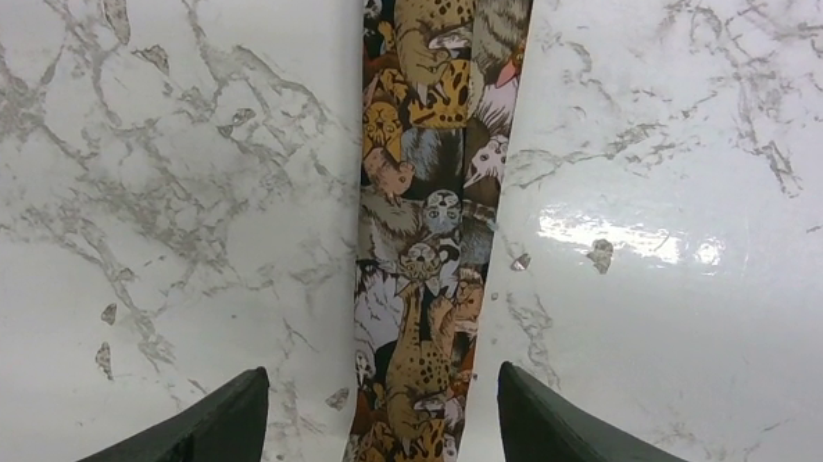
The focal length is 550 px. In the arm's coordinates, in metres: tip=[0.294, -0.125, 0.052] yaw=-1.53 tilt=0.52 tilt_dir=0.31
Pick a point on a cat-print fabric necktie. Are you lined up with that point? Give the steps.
Cat-print fabric necktie: pixel (444, 38)
Where the gripper would land: (390, 352)
Offset right in the image: about 0.013 m
Offset up in the image: about 0.087 m
Image right, in the arm's axes = (cos(yaw), sin(yaw)) = (cos(-1.53), sin(-1.53)) = (0.041, -0.999)
Image up, in the arm's axes = (-sin(yaw), cos(yaw)) = (0.999, 0.041)
Move = offset right * image right + offset up * image up = 0.013 * (0.041, -0.999) + 0.087 * (0.999, 0.041) = (0.087, -0.009) m
Goal = tip + move = (0.294, -0.125) + (0.087, -0.009) = (0.381, -0.134) m
Distance to move = sqrt(0.087^2 + (-0.009)^2) = 0.087 m
Lined up (within 0.02 m)? 0.087 >= 0.02, so no
